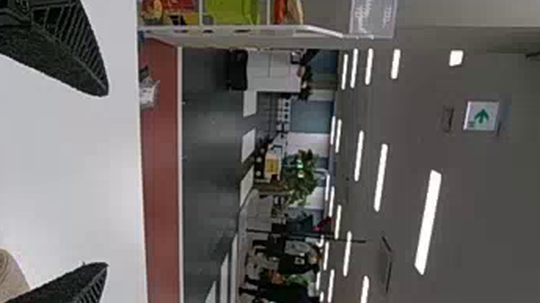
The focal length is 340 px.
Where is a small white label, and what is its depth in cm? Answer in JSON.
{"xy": [481, 121], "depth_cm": 271.8}
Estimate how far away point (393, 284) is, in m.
4.991
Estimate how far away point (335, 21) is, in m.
1.834
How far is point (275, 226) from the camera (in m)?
6.883
